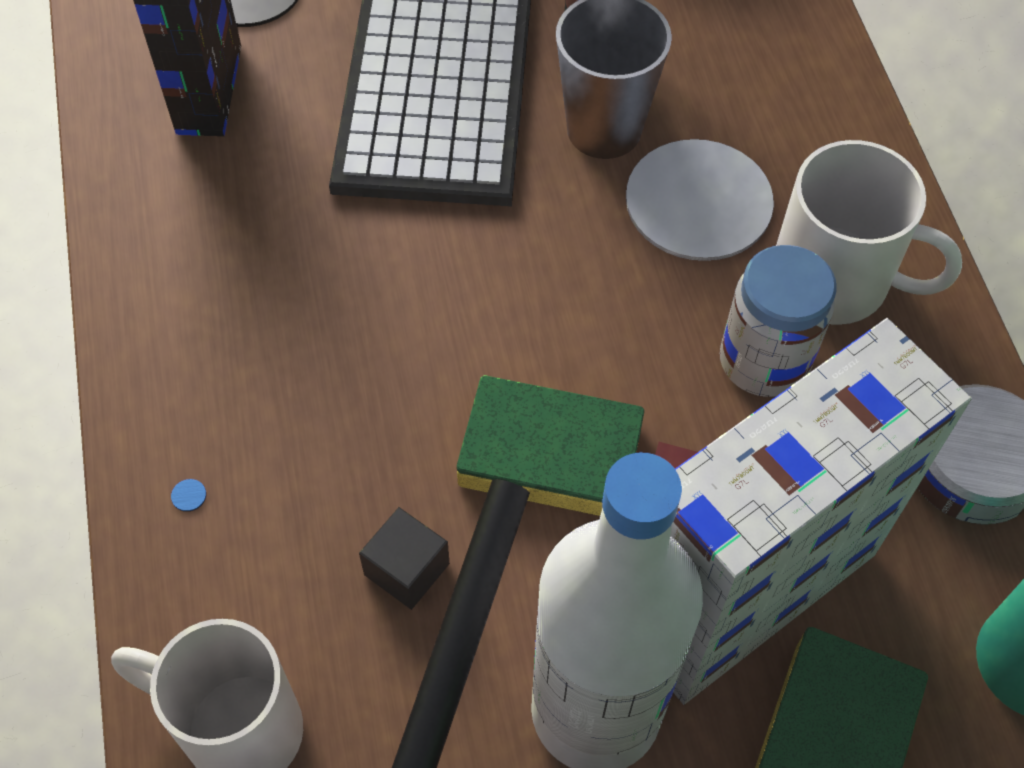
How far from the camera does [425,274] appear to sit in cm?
94.5

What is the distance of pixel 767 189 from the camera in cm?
97.8

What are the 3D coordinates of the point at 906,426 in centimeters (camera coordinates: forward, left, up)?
(66.1, -19.1, -2.1)

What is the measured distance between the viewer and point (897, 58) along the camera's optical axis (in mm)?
2247

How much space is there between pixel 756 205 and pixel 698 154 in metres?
0.060

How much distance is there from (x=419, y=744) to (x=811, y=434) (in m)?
0.248

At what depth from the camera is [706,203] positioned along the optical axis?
972mm

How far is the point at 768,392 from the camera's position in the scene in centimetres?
88.7

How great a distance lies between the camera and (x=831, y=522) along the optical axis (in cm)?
67.3

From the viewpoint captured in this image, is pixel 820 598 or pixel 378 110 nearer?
pixel 820 598

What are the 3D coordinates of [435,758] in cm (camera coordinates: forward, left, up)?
(68.8, 3.9, -18.9)

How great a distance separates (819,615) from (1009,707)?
119 mm

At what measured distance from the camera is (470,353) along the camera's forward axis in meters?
0.914

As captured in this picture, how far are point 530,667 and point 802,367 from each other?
0.256 meters

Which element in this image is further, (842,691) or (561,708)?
(842,691)

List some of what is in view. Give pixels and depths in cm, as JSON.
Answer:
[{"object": "jar", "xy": [777, 319], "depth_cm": 81.8}, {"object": "bottle", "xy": [615, 622], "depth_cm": 59.7}]

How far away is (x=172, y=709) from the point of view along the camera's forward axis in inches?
29.08
